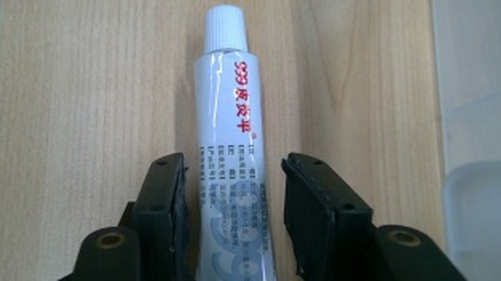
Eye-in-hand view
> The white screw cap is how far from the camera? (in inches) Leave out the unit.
4.4
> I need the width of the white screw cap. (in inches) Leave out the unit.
0.5
